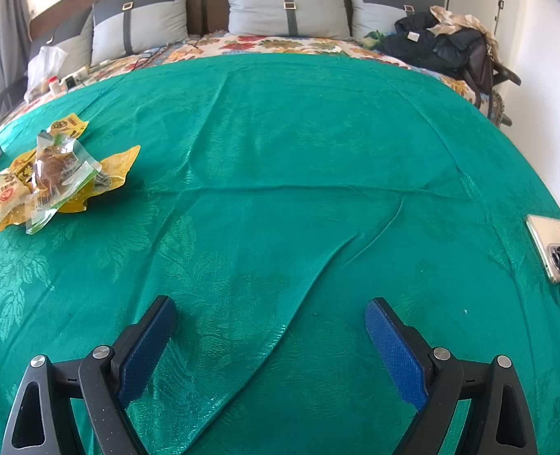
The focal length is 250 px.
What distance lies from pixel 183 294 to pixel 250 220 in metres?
0.058

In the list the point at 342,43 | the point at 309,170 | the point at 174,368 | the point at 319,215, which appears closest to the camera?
the point at 174,368

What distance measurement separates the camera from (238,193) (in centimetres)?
16.1

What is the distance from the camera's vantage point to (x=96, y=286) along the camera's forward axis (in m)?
0.115

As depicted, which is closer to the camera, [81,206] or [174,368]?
[174,368]

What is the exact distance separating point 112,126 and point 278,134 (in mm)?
201

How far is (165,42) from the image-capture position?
2.711 ft

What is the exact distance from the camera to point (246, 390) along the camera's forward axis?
92mm

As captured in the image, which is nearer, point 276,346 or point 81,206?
point 276,346

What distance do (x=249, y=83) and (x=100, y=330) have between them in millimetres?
306

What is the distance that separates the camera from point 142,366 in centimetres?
6.7

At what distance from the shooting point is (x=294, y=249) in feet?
0.447

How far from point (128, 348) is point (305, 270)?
3.62 inches

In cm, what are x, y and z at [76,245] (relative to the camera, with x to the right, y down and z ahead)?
(-14.1, 1.2, 13.0)

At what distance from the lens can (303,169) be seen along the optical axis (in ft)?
0.578

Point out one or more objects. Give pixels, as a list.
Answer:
- phone (549, 247)

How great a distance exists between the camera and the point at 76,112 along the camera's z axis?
276 mm

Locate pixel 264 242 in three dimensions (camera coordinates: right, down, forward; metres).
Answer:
(-0.008, 0.008, 0.138)
